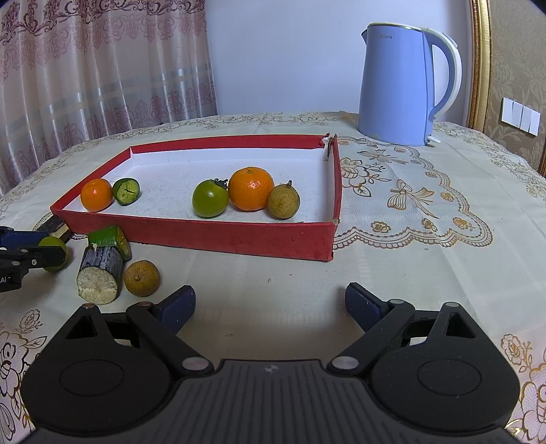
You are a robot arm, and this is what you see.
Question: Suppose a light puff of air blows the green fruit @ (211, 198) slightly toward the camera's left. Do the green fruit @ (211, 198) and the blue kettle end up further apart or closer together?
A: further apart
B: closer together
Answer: A

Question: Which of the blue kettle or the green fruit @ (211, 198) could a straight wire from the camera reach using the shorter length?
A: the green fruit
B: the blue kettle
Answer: A

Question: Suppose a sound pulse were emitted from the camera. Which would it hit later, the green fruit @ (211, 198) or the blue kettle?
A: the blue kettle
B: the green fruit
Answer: A

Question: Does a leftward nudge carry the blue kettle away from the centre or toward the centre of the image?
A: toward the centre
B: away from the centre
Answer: A

